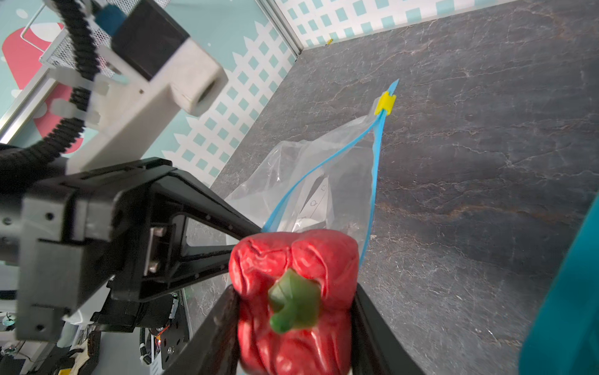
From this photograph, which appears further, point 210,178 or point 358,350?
point 210,178

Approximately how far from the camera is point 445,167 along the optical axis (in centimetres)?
25.4

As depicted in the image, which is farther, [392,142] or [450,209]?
[392,142]

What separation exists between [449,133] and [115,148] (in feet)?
1.109

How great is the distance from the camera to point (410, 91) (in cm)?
33.9

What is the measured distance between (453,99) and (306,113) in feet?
0.968

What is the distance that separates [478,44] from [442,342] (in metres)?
0.363

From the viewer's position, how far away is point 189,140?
67.1cm

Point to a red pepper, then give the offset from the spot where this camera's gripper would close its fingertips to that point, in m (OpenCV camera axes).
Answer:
[311, 256], offset (0.008, -0.022, -0.011)

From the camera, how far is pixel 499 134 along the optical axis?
9.21 inches

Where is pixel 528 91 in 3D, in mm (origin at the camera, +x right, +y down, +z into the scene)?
(264, -92, 235)

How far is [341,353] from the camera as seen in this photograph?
0.245 ft

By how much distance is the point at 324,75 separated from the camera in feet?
1.767

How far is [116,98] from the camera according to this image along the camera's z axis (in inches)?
4.21

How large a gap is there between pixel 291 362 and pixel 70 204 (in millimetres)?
103

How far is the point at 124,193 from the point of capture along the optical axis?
9.4 cm

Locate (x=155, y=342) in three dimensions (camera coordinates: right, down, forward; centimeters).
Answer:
(-30.5, 33.5, 46.0)

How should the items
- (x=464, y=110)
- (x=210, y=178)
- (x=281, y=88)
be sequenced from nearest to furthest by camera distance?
(x=464, y=110)
(x=281, y=88)
(x=210, y=178)
